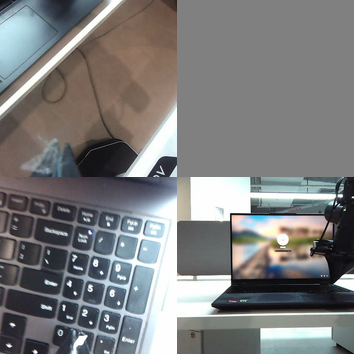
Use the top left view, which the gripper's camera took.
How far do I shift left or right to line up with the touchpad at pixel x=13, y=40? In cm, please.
left: 10.6 cm
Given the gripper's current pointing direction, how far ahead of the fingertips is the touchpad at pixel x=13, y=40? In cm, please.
roughly 28.3 cm
